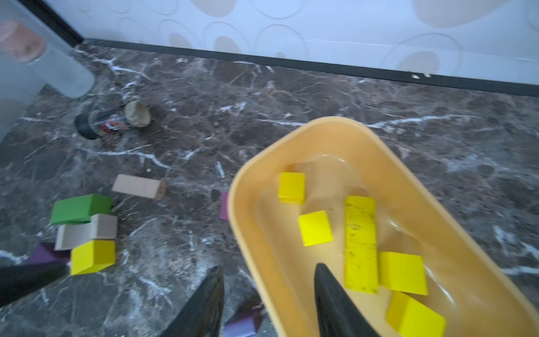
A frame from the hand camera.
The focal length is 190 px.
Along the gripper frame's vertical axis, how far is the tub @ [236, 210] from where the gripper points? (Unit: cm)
Move the gripper 3.3 cm down.
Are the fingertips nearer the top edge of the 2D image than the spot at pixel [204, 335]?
Yes.
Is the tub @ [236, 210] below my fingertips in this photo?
No.
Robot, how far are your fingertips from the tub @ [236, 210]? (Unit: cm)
That's about 10.0 cm.
